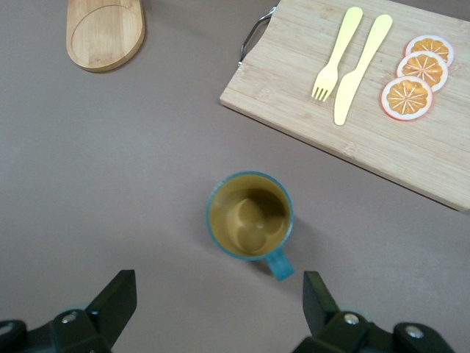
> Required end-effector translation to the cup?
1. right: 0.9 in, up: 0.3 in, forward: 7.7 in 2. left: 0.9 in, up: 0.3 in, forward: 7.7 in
1. right: 0.9 in, up: 0.3 in, forward: 7.7 in
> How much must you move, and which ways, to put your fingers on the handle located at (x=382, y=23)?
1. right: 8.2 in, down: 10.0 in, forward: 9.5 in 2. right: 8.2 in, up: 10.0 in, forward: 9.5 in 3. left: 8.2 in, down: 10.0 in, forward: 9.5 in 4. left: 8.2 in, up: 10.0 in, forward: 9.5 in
2. right: 8.2 in, up: 10.0 in, forward: 9.5 in
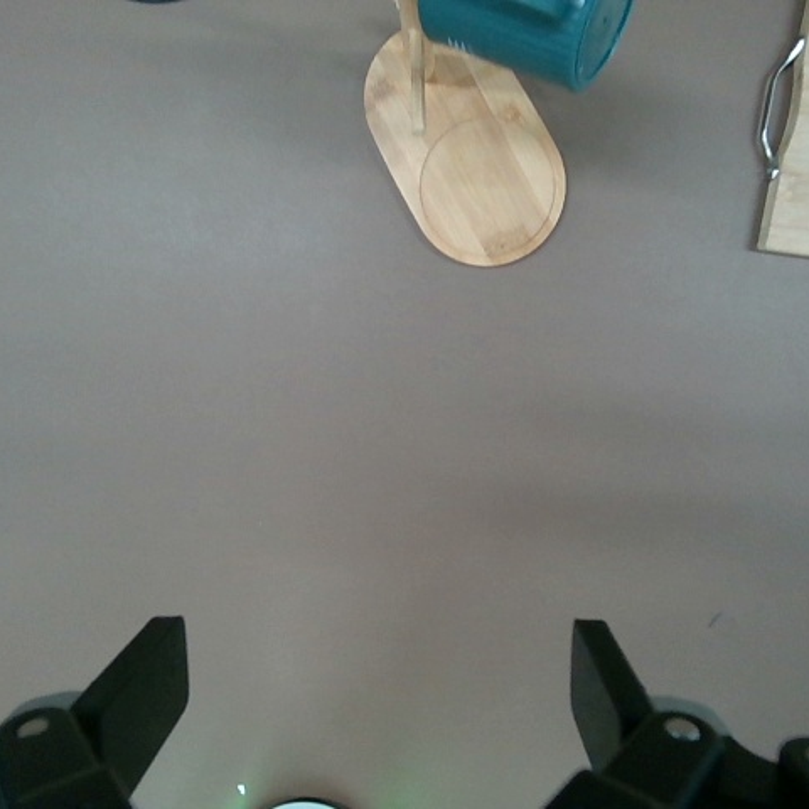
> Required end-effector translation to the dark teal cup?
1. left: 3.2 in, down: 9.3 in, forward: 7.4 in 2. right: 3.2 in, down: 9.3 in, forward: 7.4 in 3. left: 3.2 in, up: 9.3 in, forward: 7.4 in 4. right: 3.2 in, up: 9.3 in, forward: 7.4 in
4. right: 3.2 in, up: 9.3 in, forward: 7.4 in
